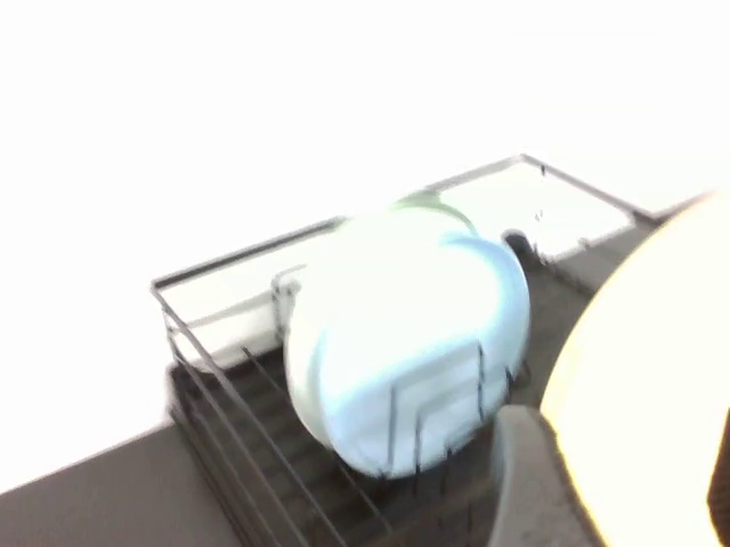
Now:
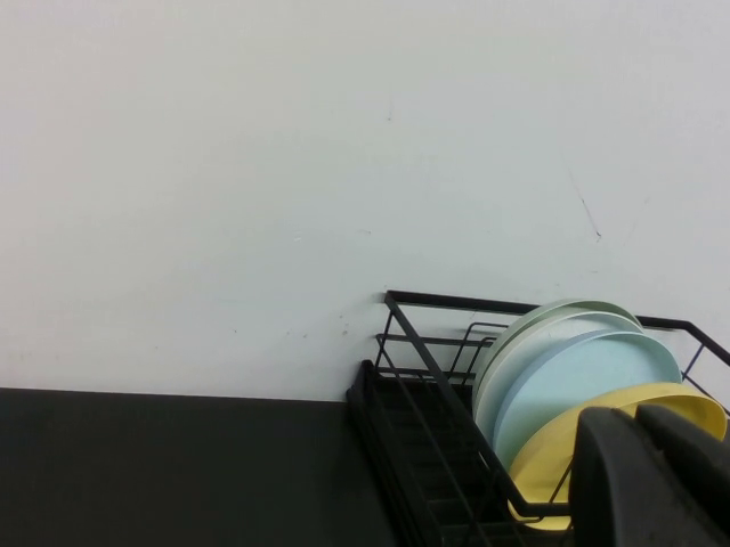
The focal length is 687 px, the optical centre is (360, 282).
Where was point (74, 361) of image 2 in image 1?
out of view
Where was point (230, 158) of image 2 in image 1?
out of view
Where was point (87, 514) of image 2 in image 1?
out of view
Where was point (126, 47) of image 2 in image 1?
out of view
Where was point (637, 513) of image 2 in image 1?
on the gripper
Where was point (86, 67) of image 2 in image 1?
out of view
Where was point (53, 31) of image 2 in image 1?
out of view
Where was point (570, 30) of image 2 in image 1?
out of view
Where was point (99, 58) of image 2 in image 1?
out of view
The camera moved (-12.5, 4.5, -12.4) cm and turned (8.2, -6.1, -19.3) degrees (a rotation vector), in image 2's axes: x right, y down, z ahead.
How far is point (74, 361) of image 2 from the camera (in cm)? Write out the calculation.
Same point in image 1: out of view, so can't triangulate
Depth by eye ≈ 64.9 cm
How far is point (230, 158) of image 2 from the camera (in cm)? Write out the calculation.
Same point in image 1: out of view, so can't triangulate
Depth by eye ≈ 59.5 cm
